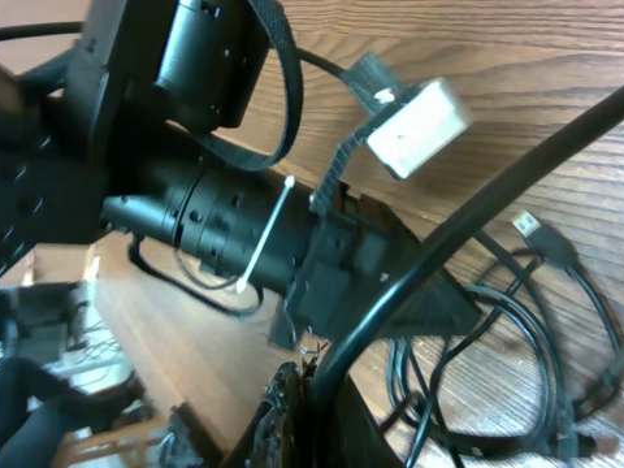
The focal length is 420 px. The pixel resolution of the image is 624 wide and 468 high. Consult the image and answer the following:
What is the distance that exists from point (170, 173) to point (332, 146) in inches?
8.61

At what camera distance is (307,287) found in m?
0.174

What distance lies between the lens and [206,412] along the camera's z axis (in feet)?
1.784

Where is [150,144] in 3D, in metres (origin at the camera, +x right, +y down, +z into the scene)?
(-0.070, -0.039, 0.185)

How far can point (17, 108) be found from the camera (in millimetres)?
143

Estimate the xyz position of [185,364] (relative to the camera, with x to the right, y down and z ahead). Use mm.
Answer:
(-174, 180, 584)

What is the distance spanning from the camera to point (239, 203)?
0.610 feet

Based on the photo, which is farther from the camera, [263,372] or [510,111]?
[263,372]

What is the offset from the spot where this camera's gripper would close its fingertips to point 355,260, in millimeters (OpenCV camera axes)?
(16, -23, 82)

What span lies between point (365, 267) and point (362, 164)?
0.191m

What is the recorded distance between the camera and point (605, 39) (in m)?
0.228

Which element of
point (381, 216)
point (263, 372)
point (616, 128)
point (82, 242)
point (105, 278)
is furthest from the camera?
point (105, 278)

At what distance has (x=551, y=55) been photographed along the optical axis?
24.8 centimetres

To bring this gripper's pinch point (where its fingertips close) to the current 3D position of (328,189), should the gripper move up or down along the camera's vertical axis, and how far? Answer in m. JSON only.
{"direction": "up", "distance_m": 0.054}

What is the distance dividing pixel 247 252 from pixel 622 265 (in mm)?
201

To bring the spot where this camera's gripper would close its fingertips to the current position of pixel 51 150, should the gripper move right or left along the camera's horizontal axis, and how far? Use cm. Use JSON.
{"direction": "left", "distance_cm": 9.4}

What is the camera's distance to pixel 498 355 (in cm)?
27.2

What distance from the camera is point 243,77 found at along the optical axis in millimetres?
178

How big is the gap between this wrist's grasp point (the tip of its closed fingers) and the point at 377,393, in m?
0.272

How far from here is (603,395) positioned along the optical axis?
0.230 m

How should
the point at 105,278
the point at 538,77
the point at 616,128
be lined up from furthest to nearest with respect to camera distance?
the point at 105,278 → the point at 538,77 → the point at 616,128

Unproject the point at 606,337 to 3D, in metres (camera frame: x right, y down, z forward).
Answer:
(0.164, 0.058, 0.228)

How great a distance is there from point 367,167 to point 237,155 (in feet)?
0.586

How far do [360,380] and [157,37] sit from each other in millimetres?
297

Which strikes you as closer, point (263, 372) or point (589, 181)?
point (589, 181)

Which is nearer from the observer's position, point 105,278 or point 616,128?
point 616,128

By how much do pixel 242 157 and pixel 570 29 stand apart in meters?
0.209
